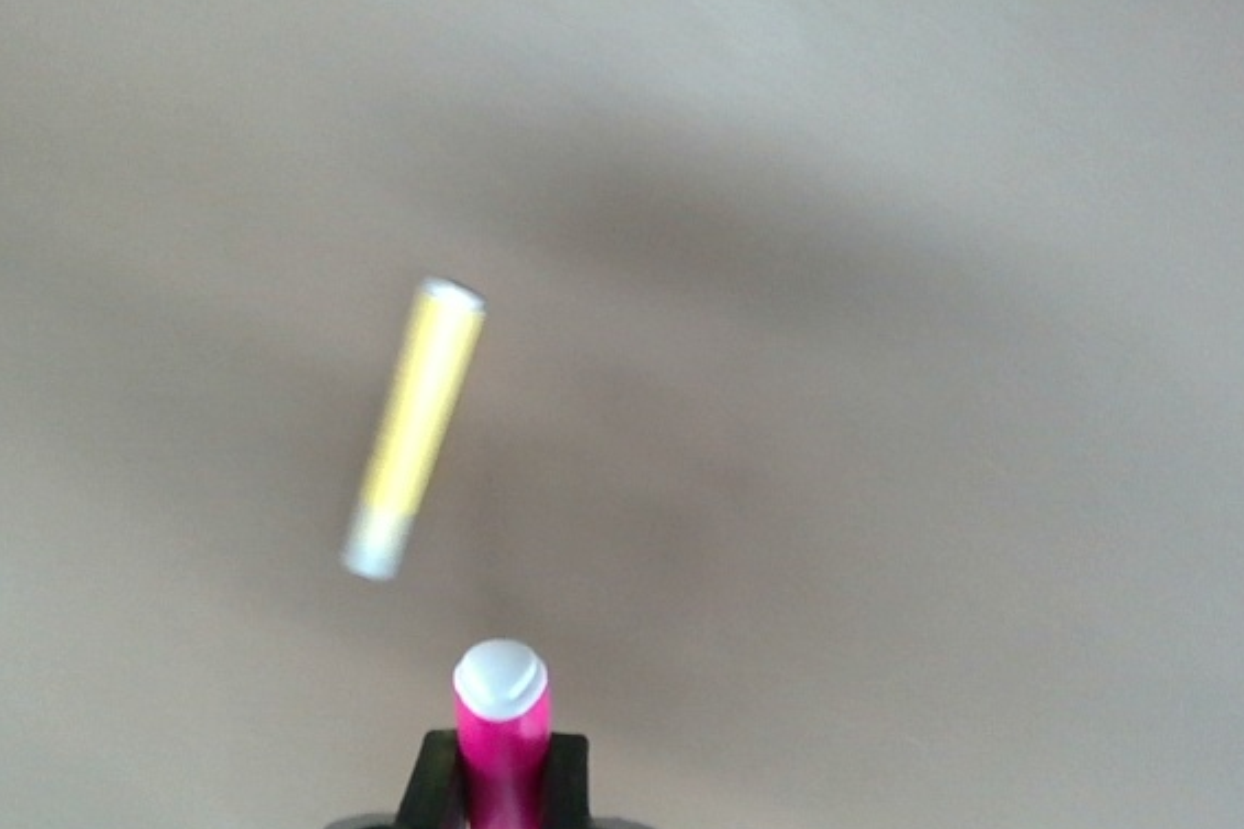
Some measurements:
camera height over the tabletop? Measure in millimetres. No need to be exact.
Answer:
310
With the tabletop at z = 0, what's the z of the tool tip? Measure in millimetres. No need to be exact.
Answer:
188
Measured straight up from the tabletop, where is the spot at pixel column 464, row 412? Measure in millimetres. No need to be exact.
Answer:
0
